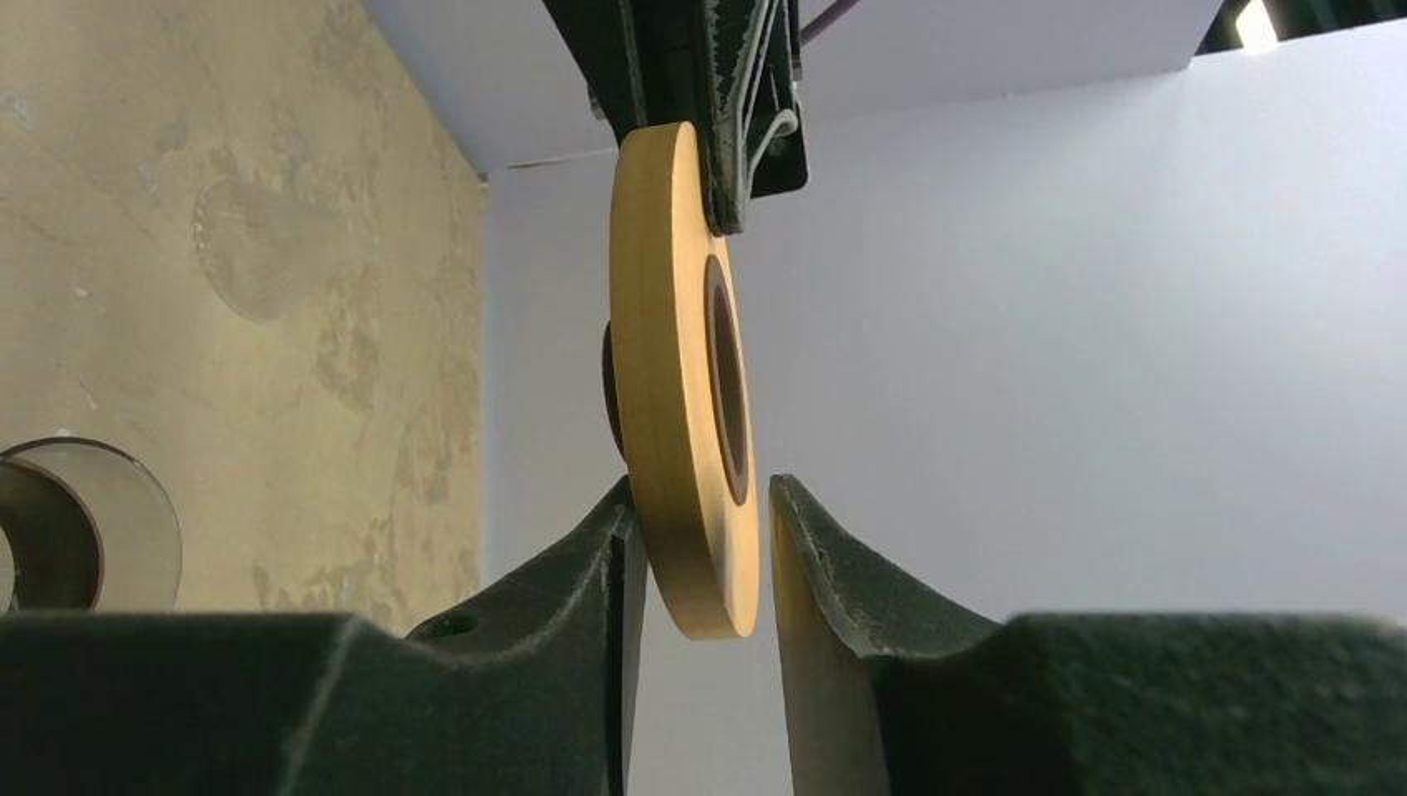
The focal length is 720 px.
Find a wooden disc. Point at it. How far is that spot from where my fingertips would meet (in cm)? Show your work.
Where the fingertips would meet: at (709, 483), depth ≈ 15.0 cm
Wooden disc: at (681, 385), depth ≈ 12.0 cm
Ahead = object depth - fingertip depth = 12.0 - 15.0 = -3.0 cm
Right of the fingertips ≈ -0.4 cm
Down from the fingertips ≈ -1.9 cm
Distance = √(ahead² + right² + down²) = √((-3.0)² + (-0.4)² + (-1.9)²) = 3.6 cm
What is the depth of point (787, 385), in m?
0.82
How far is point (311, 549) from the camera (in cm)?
49.7
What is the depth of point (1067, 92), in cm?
88.1
